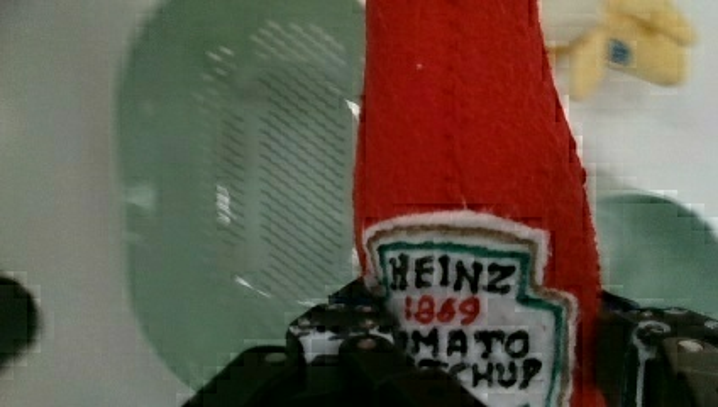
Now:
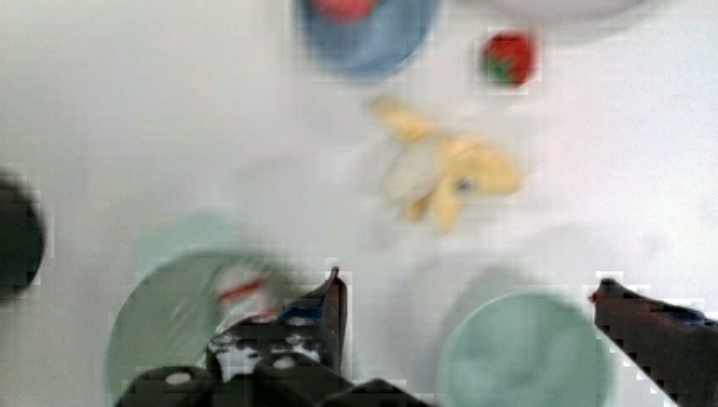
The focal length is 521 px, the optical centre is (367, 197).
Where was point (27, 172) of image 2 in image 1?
out of view
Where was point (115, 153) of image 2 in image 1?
out of view
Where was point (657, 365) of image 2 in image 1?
on the gripper
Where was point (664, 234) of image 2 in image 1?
out of view
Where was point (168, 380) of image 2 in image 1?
on the gripper
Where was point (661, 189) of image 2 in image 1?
out of view
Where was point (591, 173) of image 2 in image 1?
out of view
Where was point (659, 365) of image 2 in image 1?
on the gripper
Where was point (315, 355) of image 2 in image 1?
on the gripper
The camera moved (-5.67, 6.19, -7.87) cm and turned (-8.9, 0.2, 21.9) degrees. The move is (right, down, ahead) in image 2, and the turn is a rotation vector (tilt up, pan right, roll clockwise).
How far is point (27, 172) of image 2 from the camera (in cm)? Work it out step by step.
Match in image 1: out of view, so can't triangulate
Depth ≈ 40.9 cm
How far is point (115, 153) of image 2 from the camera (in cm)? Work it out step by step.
Match in image 1: out of view, so can't triangulate
Depth ≈ 41.1 cm
